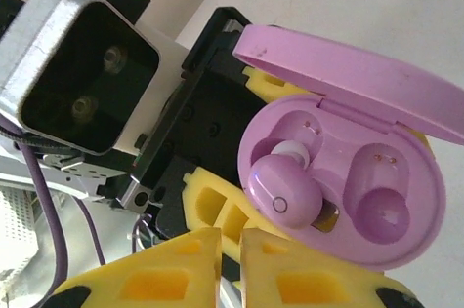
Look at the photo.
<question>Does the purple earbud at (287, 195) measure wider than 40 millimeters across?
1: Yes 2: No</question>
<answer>2</answer>
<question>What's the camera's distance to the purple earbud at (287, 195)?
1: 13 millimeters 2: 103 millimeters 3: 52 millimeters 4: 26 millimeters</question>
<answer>2</answer>
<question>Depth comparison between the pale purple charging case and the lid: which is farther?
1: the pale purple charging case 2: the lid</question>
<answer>1</answer>
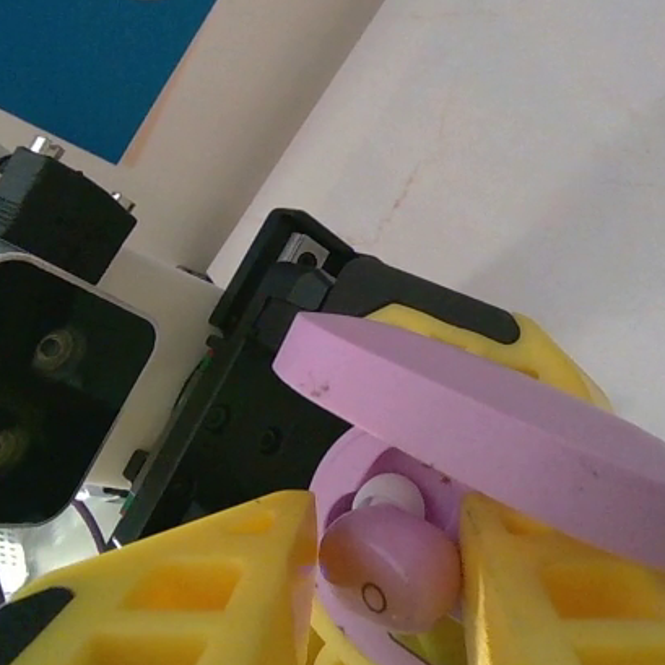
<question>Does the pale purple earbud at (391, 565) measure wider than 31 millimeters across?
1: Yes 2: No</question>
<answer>2</answer>
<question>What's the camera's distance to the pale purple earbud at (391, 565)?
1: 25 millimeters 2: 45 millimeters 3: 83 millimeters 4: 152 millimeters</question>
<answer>3</answer>
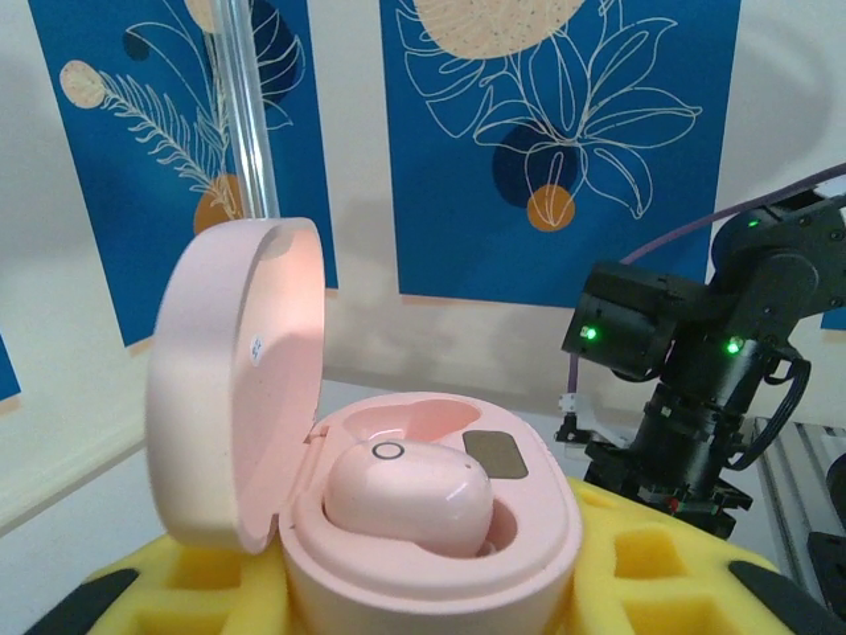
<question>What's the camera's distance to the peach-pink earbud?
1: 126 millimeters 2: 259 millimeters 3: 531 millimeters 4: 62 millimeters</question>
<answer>4</answer>
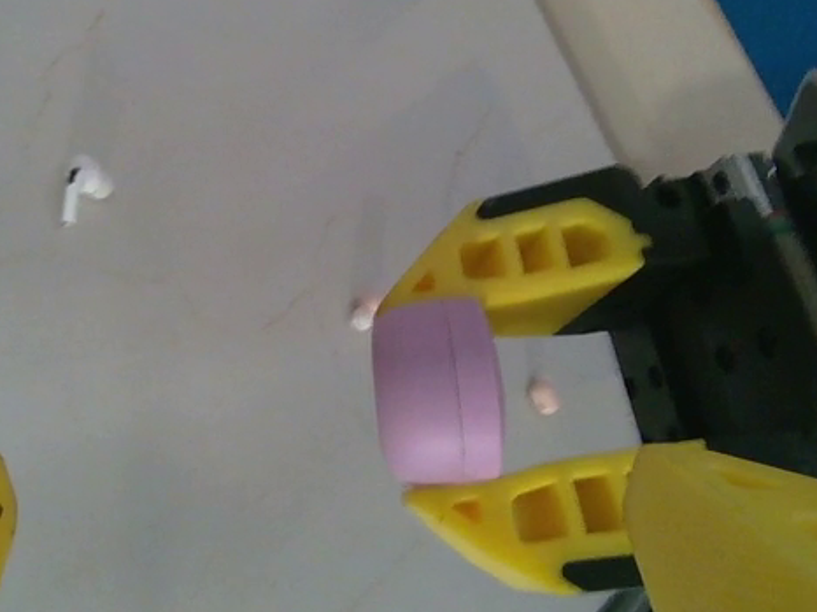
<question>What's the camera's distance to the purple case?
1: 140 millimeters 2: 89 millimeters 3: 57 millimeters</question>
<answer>1</answer>
